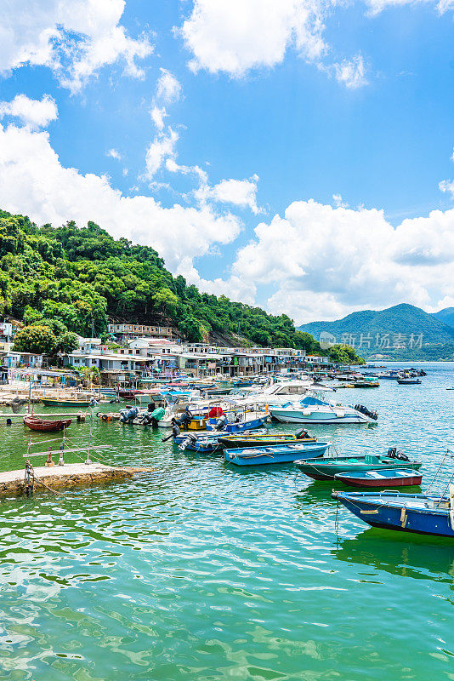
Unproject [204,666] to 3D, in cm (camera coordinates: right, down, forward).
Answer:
(-40, 572, 722)

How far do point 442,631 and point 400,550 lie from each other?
3.76 meters

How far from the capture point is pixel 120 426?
3469 centimetres

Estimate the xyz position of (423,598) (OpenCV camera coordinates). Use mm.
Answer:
(4661, 6111, 9742)

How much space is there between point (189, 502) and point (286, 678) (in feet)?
30.3

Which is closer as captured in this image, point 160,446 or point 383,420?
point 160,446

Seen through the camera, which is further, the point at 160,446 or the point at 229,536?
the point at 160,446

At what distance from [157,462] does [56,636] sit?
47.2ft

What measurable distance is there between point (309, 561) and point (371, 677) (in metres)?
4.20

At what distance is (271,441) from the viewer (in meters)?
24.4

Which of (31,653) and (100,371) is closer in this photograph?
(31,653)

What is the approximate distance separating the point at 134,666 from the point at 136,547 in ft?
15.6

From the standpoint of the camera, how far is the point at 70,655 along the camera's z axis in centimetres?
743

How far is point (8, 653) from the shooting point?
24.5 ft

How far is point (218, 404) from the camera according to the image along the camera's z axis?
133 ft

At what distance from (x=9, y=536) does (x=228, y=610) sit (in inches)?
292

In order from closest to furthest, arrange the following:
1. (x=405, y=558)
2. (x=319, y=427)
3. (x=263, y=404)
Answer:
(x=405, y=558), (x=319, y=427), (x=263, y=404)

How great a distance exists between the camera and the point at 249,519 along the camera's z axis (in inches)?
565

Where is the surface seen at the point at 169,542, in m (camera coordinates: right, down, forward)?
(-1.71, 6.01, 12.23)

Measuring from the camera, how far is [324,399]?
1876 inches

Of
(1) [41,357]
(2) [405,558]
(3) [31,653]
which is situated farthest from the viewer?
(1) [41,357]

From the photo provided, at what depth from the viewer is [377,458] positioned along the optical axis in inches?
808

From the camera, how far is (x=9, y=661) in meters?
7.25
